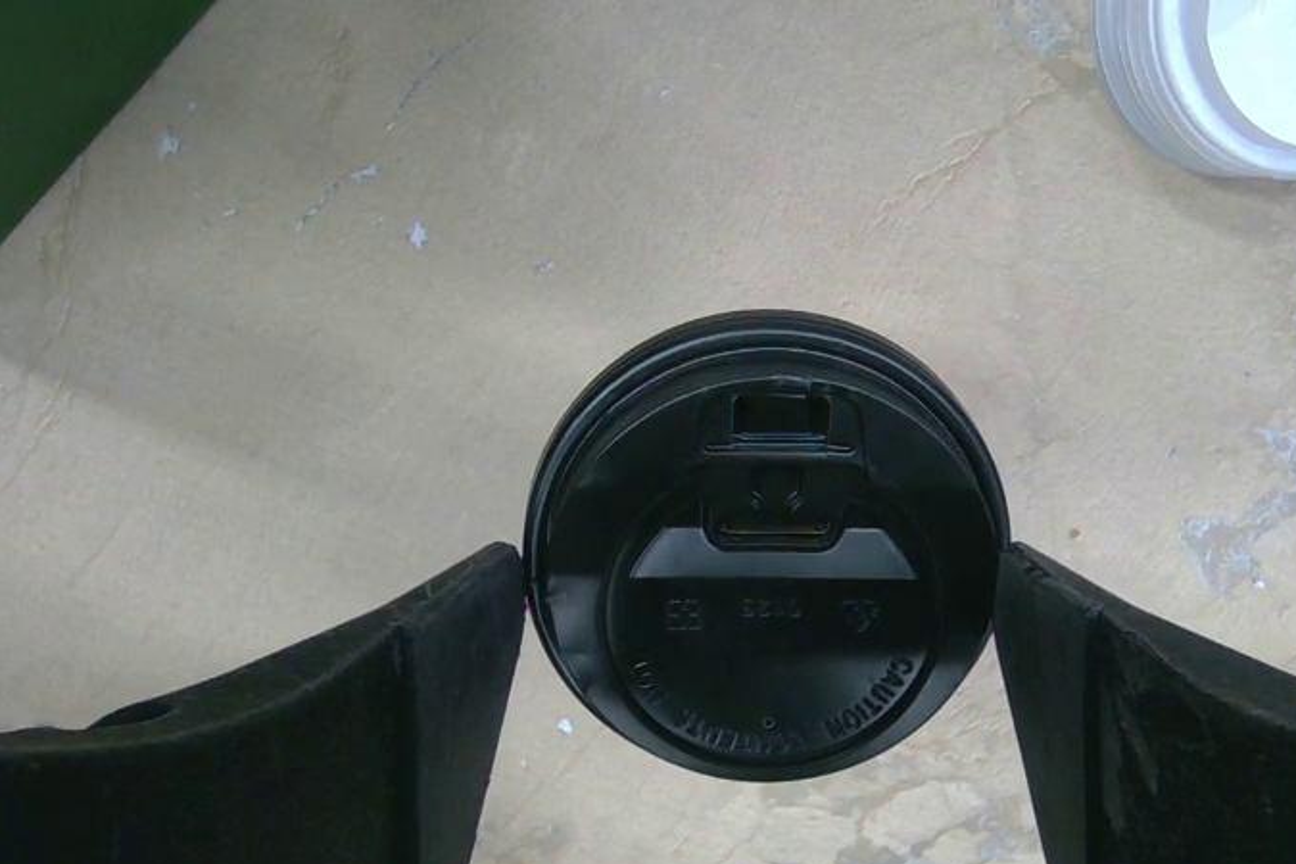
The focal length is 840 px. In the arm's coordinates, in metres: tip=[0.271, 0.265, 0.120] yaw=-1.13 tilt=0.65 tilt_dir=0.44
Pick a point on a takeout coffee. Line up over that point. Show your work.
Takeout coffee: at (763, 548)
Spot straight below the gripper: (757, 559)
Gap right in the picture ≈ 0.001 m
Gap up in the picture ≈ 0.004 m
Picture right, in the arm's axes = (cos(yaw), sin(yaw)) = (cos(-1.13), sin(-1.13)) = (0.427, -0.904)
Picture up, in the arm's axes = (-sin(yaw), cos(yaw)) = (0.904, 0.427)
Move = gap right · picture right + gap up · picture up = 0.001 · (0.427, -0.904) + 0.004 · (0.904, 0.427) = (0.004, 0.001) m
Goal = tip + move = (0.271, 0.265) + (0.004, 0.001) = (0.275, 0.266) m
Length of the move = √(0.004² + 0.001²) = 0.004 m
Lined up before moving (within 0.02 m)? 0.004 < 0.02, so yes
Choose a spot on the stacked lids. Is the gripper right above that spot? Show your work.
Stacked lids: at (1281, 77)
Spot straight below the gripper: (757, 559)
Gap right in the picture ≈ 0.123 m
Gap up in the picture ≈ 0.094 m
Picture right, in the arm's axes = (cos(yaw), sin(yaw)) = (cos(-1.13), sin(-1.13)) = (0.427, -0.904)
Picture up, in the arm's axes = (-sin(yaw), cos(yaw)) = (0.904, 0.427)
Move = gap right · picture right + gap up · picture up = 0.123 · (0.427, -0.904) + 0.094 · (0.904, 0.427) = (0.137, -0.071) m
Goal = tip + move = (0.271, 0.265) + (0.137, -0.071) = (0.408, 0.194) m
Length of the move = √(0.137² + (-0.071)²) = 0.154 m
Lined up (within 0.02 m)? 0.154 ≥ 0.02, so no
